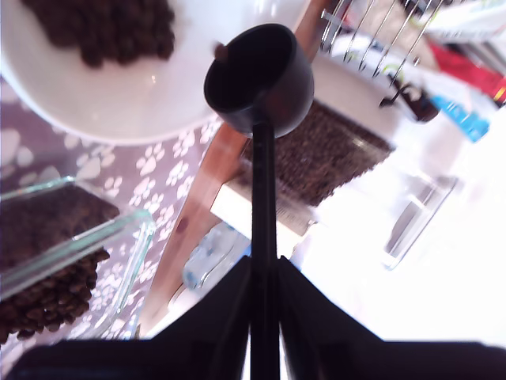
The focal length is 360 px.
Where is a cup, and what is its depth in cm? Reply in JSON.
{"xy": [260, 77], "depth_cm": 17.1}
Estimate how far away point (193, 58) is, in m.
0.18
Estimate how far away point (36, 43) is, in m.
0.11
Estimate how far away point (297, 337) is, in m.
0.09
